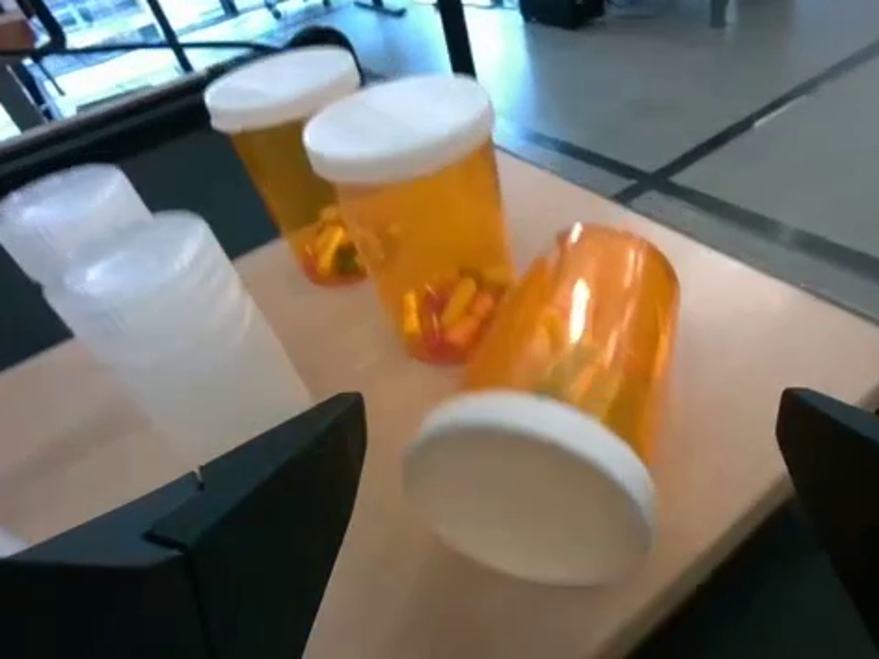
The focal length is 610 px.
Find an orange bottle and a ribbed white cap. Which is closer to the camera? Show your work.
Orange bottle: pixel (526, 471), depth ≈ 10.0 cm
Ribbed white cap: pixel (79, 203), depth ≈ 14.8 cm
Comparison: 10.0 < 14.8
Closer: orange bottle
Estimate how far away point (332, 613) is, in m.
0.12
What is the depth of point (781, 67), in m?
2.23
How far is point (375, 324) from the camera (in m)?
0.19
